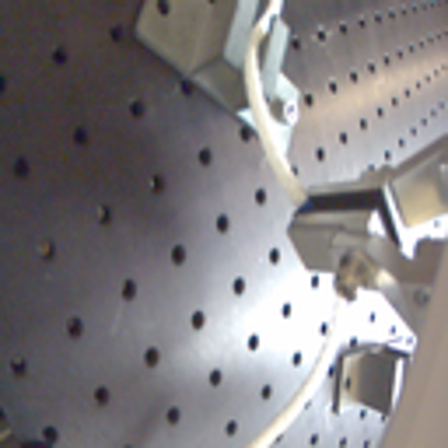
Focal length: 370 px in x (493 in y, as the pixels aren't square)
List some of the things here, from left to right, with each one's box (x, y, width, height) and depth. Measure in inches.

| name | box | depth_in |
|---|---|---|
| metal bracket | [136, 0, 165, 154] | 5.8 |
| metal bracket | [336, 346, 74, 70] | 8.9 |

